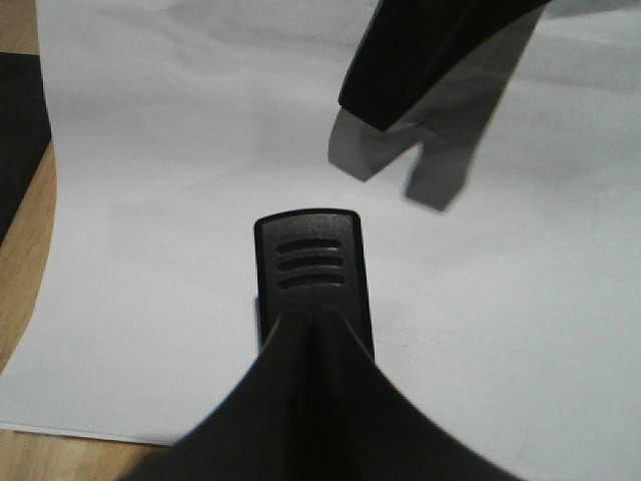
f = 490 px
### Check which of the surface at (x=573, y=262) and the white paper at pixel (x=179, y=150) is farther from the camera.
white paper at pixel (x=179, y=150)

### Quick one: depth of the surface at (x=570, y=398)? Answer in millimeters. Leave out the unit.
194

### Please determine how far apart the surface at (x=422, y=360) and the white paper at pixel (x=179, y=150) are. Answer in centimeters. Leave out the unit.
15

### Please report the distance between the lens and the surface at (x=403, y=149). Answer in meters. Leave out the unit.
0.25

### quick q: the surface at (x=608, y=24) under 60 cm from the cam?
yep

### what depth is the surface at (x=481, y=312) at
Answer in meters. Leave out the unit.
0.21

